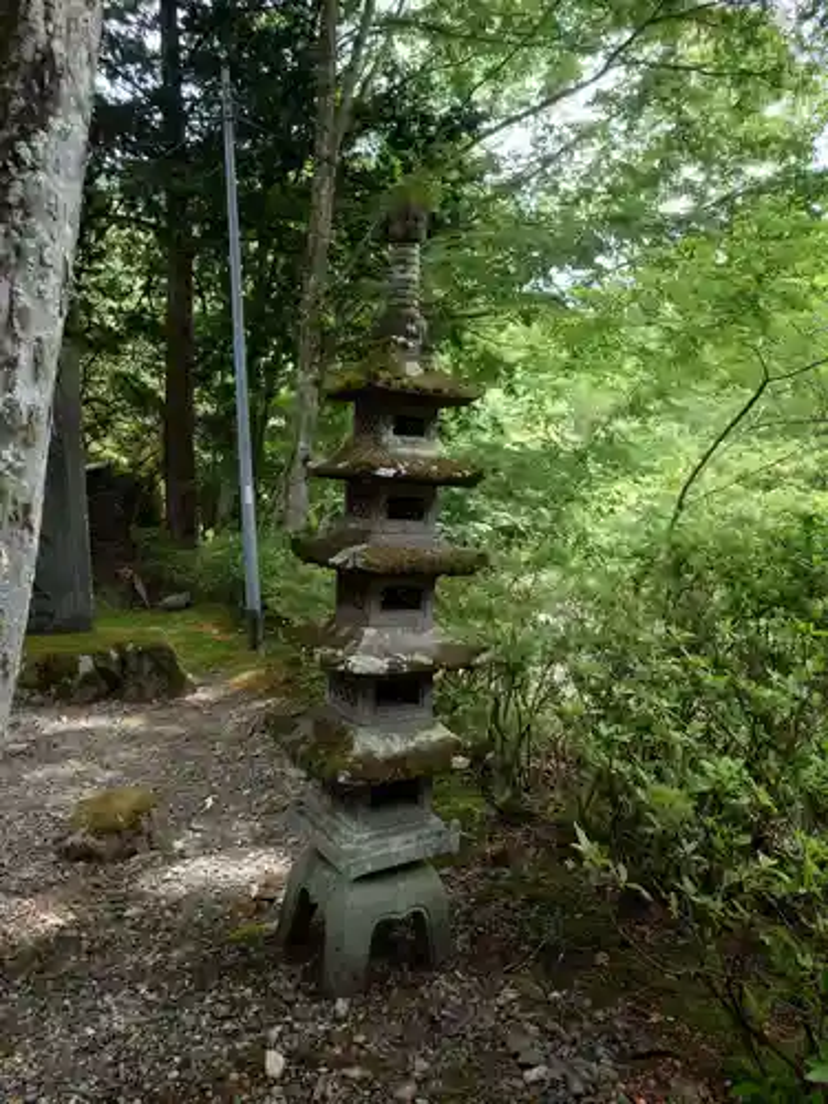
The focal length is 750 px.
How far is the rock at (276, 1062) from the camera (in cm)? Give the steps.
Opposite edges: (274, 1048), (274, 1079)
Actual size: about 11.1 cm
Size in pixels = 1079 - 1048 = 31 px
Depth = focal length * actual size / size in pixels = 750 * 11.1 / 31 = 268.5 cm
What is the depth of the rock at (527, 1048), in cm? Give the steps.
Opposite edges: (513, 1029), (533, 1066)
Actual size: about 15.6 cm
Size in pixels = sqrt((533 - 513)^2 + (1066 - 1029)^2) = 42 px
Depth = focal length * actual size / size in pixels = 750 * 15.6 / 42 = 278.6 cm
